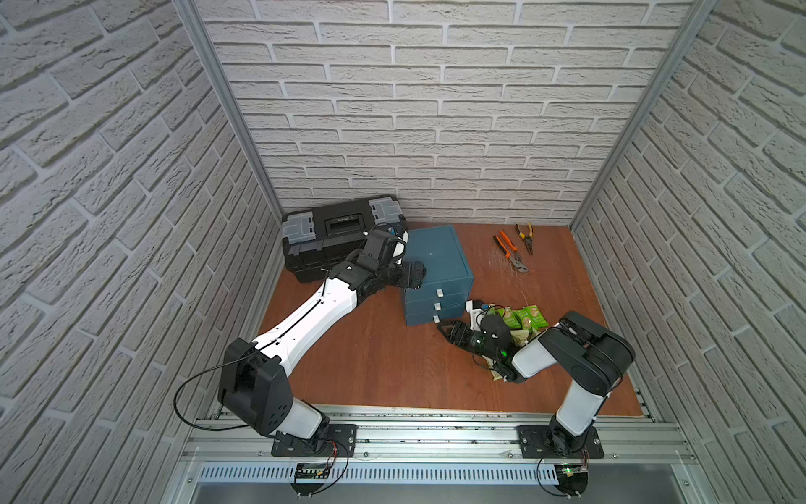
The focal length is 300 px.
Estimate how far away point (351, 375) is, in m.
0.86
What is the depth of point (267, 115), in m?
0.93
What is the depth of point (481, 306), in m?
0.87
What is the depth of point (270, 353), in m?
0.44
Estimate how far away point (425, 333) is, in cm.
94.2
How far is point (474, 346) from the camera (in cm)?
81.5
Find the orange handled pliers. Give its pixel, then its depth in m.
(510, 250), 1.149 m
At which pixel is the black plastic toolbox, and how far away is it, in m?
(315, 242), 0.942 m
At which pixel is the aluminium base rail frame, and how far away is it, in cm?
(409, 454), 74.4 cm
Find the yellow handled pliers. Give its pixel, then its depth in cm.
(528, 243), 117.0 cm
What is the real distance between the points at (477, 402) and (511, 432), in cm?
10.8
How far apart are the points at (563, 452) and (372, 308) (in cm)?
62.9
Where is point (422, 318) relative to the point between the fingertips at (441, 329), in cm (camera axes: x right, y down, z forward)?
-5.8, -3.3, 0.1
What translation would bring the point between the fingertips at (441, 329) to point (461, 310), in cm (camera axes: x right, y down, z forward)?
5.6, -6.3, -2.4
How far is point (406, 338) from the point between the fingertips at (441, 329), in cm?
11.3
